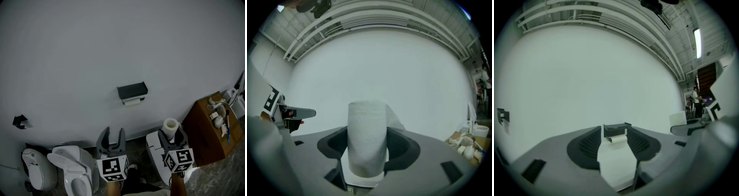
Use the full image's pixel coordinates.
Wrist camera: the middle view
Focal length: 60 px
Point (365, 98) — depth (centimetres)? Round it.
45
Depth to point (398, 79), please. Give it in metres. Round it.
0.46
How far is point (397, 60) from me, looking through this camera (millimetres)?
497
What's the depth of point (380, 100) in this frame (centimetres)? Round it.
44
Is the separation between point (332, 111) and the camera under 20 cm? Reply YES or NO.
NO
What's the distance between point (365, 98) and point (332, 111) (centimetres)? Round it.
33
